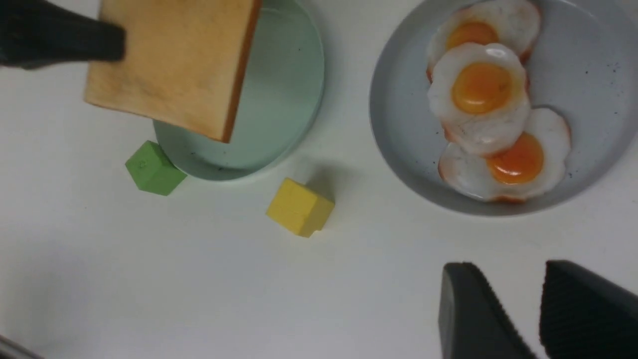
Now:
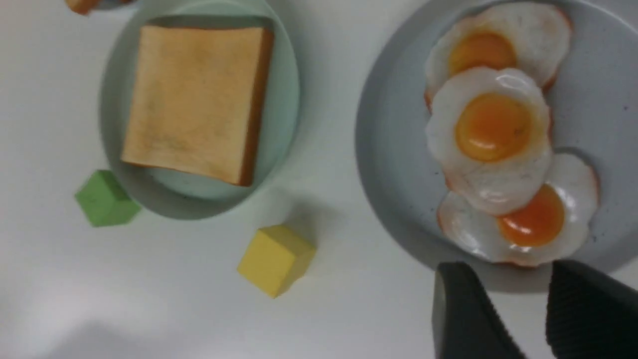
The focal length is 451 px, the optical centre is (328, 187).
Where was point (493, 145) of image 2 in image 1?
[483, 101]
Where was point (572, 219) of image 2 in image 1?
[550, 158]
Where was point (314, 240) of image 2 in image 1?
[332, 197]
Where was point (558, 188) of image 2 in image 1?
[537, 135]
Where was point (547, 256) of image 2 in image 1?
[532, 190]
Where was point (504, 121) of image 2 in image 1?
[491, 80]
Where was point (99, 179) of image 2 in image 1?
[149, 148]
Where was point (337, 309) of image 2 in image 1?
[350, 256]
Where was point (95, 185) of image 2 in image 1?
[145, 153]
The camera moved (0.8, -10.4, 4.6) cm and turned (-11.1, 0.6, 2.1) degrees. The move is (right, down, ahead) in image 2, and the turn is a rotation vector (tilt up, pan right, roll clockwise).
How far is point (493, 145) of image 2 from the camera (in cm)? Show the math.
Match in image 1: (483, 101)
Lens distortion: small
Without the rotation = (483, 101) rotated by (11.1, -0.6, -2.1) degrees = (482, 0)
Shift in y = 0 - 145 = -145 px
Pixels from centre = 0 - 187 = -187 px
Depth = (focal length * move down - pixels from centre * move ahead) / shift = (451 * (-10.4) - (-187) * 4.6) / (-145) = (-4690.4 - (-860.2)) / (-145) = -3830.2 / (-145) = 26.4 cm
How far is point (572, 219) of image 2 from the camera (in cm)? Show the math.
Match in image 1: (550, 158)
Lens distortion: small
Without the rotation = (550, 158) rotated by (11.1, -0.6, -2.1) degrees = (549, 60)
Shift in y = 60 - 219 = -159 px
Pixels from centre = 60 - 187 = -127 px
Depth = (focal length * move down - pixels from centre * move ahead) / shift = (451 * (-10.4) - (-127) * 4.6) / (-159) = (-4690.4 - (-584.2)) / (-159) = -4106.2 / (-159) = 25.8 cm
